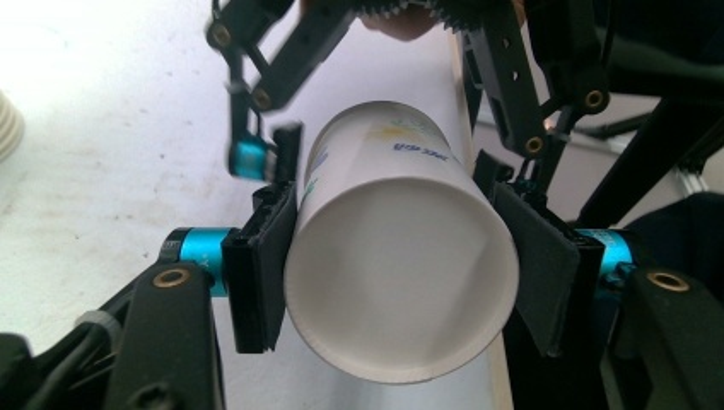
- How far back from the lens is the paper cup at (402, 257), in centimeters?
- 7.9 cm
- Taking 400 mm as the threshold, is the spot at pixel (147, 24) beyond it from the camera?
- nope
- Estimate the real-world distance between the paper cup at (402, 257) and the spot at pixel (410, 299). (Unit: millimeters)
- 10 mm
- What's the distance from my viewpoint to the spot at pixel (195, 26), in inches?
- 12.3 in
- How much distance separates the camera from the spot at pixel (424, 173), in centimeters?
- 7.6 cm
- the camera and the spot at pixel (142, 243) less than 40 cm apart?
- yep
